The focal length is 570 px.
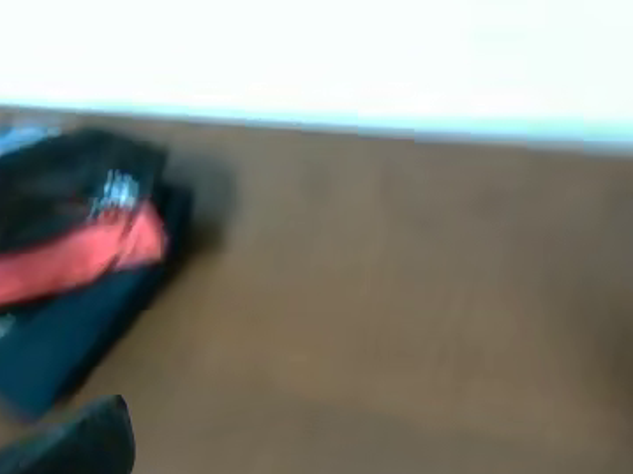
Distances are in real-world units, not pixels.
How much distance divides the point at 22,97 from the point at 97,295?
0.568 meters

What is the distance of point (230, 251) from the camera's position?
2.152 ft

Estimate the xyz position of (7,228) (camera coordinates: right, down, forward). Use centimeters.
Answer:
(-27.0, -0.8, 55.7)

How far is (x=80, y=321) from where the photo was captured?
0.557m

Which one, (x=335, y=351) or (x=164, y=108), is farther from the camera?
(x=164, y=108)

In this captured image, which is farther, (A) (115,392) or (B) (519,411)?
(A) (115,392)

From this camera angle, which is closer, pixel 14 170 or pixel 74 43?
pixel 14 170

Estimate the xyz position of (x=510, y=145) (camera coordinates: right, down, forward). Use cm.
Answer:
(22.6, -10.7, 64.1)

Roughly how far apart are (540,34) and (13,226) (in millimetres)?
517

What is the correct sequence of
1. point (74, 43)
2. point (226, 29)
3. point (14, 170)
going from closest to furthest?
point (14, 170) < point (226, 29) < point (74, 43)

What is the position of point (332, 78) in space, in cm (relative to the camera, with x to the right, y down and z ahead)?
(2.1, -18.7, 67.7)

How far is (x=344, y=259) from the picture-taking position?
600mm

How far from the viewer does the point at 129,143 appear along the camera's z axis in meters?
0.642

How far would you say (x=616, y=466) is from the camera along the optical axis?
0.393 meters

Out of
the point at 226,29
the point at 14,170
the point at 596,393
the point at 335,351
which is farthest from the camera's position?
the point at 226,29

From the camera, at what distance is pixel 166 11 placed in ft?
2.339

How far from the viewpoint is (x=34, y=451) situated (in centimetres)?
7.9

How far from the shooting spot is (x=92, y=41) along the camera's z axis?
0.810 meters

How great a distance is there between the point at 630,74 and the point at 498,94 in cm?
13.5

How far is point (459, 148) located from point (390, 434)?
34.9 centimetres

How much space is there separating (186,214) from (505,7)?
398 mm

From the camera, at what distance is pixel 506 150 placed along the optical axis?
63.8cm

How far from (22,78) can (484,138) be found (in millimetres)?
718
